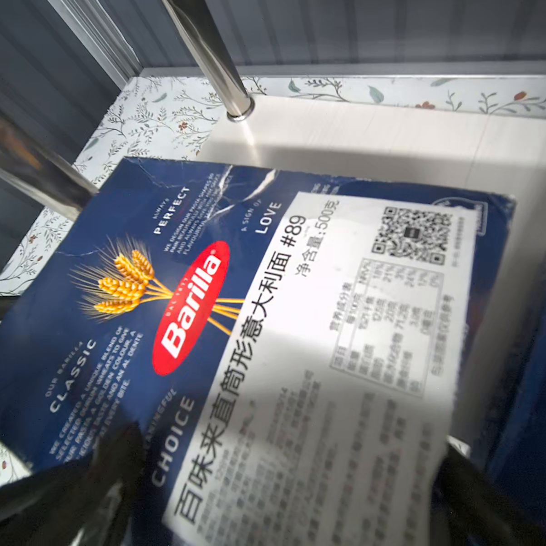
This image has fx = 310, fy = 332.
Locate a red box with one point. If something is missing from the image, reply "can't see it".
can't see it
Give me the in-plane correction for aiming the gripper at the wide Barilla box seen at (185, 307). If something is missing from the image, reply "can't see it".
Left: 3.2 centimeters and up: 2.4 centimeters.
